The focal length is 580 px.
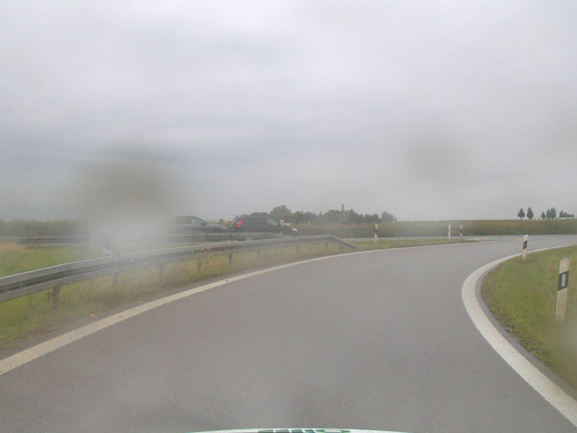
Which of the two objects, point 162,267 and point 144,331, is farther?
point 162,267

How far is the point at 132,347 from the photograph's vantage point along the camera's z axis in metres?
6.42

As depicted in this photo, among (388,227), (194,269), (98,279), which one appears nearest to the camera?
(98,279)

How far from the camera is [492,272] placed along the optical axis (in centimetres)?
1661

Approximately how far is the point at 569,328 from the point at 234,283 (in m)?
6.56

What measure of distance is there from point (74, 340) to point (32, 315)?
1.85 metres

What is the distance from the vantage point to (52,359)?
577 cm

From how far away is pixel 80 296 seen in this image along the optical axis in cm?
938

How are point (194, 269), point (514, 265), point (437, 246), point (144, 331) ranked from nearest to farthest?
1. point (144, 331)
2. point (194, 269)
3. point (514, 265)
4. point (437, 246)

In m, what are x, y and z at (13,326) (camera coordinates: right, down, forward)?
(-3.59, 1.36, 7.53)

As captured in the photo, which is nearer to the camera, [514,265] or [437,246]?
[514,265]

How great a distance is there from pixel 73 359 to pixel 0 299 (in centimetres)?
188

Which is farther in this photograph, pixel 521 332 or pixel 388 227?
pixel 388 227

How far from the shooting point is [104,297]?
955cm

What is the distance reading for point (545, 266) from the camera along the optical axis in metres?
18.2

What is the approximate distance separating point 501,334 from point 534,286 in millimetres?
5447

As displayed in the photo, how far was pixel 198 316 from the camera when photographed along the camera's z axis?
8.34 meters

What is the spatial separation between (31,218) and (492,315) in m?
37.3

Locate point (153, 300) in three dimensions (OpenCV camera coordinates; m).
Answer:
(-2.29, 1.35, 9.83)

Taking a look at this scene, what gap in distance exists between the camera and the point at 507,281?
14.1m

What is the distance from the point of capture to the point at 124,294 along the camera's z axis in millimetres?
10038

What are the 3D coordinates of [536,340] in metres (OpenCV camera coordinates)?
(3.30, 1.57, 7.87)

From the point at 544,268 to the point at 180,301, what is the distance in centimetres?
1171
